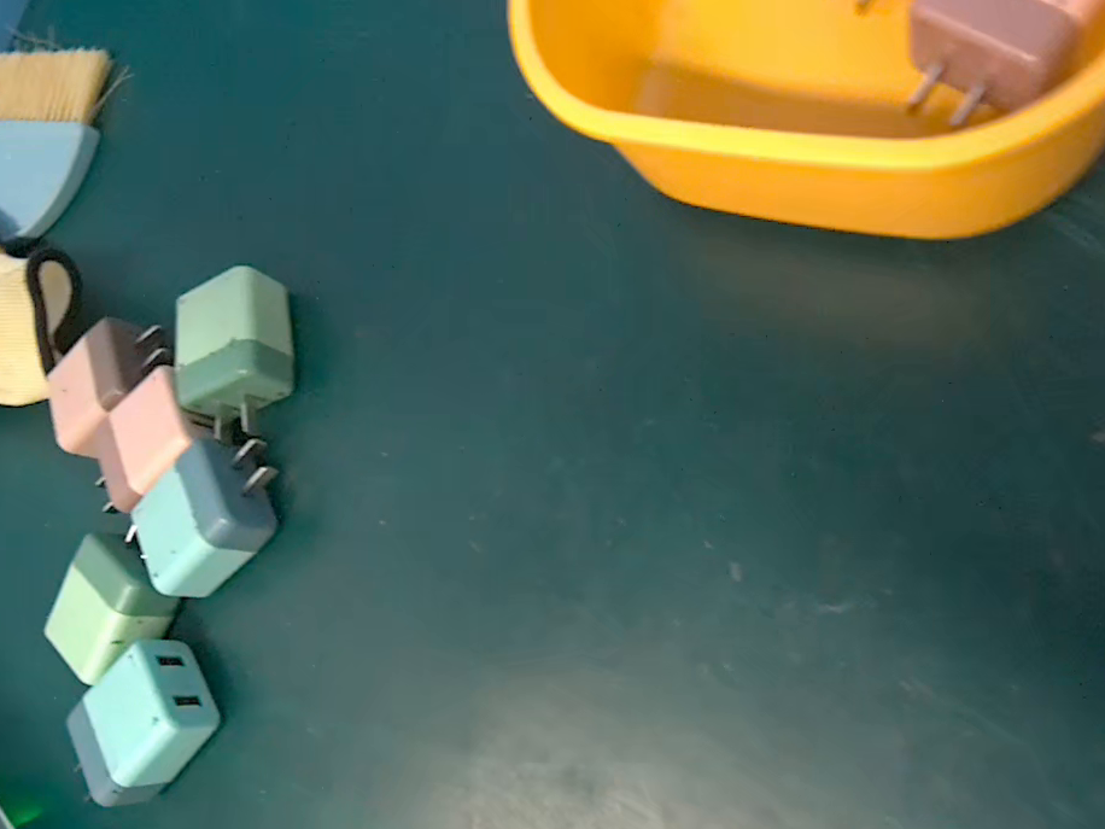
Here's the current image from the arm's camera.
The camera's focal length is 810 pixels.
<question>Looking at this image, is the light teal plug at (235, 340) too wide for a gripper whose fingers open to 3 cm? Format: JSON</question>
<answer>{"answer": true}</answer>
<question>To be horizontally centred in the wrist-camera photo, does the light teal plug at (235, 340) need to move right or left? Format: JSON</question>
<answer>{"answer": "right"}</answer>
